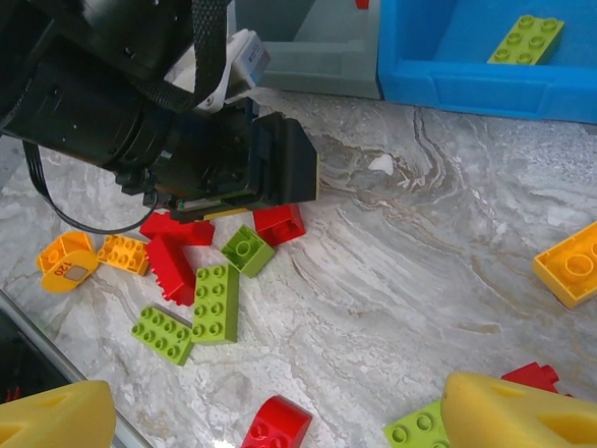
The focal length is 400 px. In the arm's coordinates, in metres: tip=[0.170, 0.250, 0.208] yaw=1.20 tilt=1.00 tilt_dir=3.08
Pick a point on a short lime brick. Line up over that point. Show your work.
Short lime brick: pixel (162, 334)
Where the gripper would land: (403, 430)
Offset right in the picture ~ -0.192 m
Offset up in the picture ~ 0.083 m
Picture right, in the arm's axes = (cos(yaw), sin(yaw)) = (cos(1.20), sin(1.20)) = (0.362, 0.932)
Picture up, in the arm's axes = (-sin(yaw), cos(yaw)) = (-0.932, 0.362)
Move = offset right * picture right + offset up * picture up = -0.192 * (0.362, 0.932) + 0.083 * (-0.932, 0.362) = (-0.147, -0.149) m
Target = tip + move = (0.170, 0.250) + (-0.147, -0.149) = (0.023, 0.101) m
Length of the move = sqrt((-0.147)**2 + (-0.149)**2) = 0.209 m
Already lined up (within 0.02 m)? 0.209 >= 0.02, so no
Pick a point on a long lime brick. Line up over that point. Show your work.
Long lime brick: pixel (214, 302)
Where the gripper would land: (403, 430)
Offset right in the picture ~ -0.131 m
Offset up in the picture ~ 0.097 m
Picture right, in the arm's axes = (cos(yaw), sin(yaw)) = (cos(1.20), sin(1.20)) = (0.362, 0.932)
Picture up, in the arm's axes = (-sin(yaw), cos(yaw)) = (-0.932, 0.362)
Move = offset right * picture right + offset up * picture up = -0.131 * (0.362, 0.932) + 0.097 * (-0.932, 0.362) = (-0.138, -0.087) m
Target = tip + move = (0.170, 0.250) + (-0.138, -0.087) = (0.032, 0.163) m
Length of the move = sqrt((-0.138)**2 + (-0.087)**2) = 0.163 m
Already lined up (within 0.02 m)? 0.163 >= 0.02, so no
